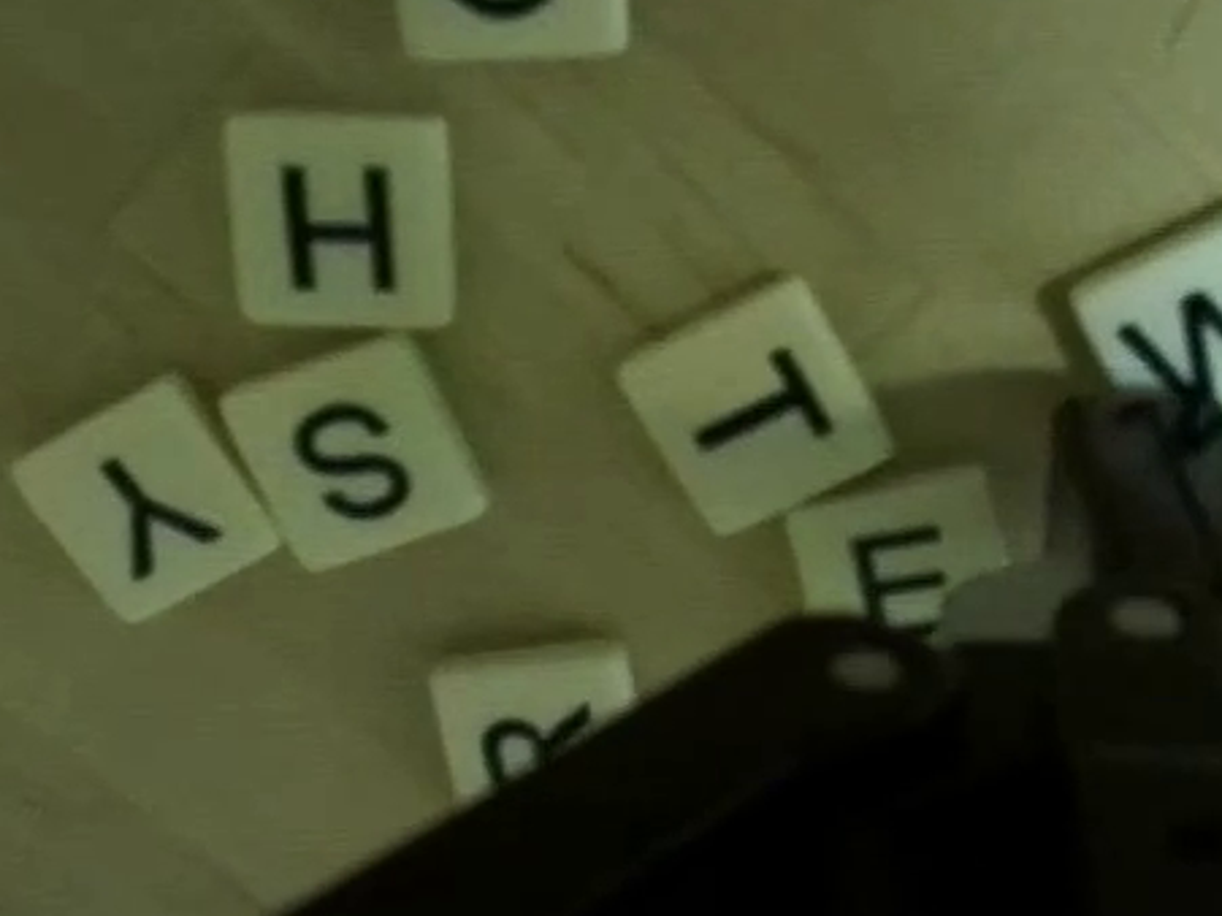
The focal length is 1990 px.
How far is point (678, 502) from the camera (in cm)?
18.3
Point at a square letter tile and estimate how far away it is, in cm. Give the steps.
Location: (751, 399)
Opposite edges: (665, 459), (849, 360)
Span in the image = sqrt((849 - 665)^2 + (459 - 360)^2) = 209 px
Real span ≈ 1.9 cm
Distance = focal length * real span / span in the image = 1990 * 1.9 / 209 = 18.1 cm
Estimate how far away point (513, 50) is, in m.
0.165
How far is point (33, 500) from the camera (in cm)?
18.1
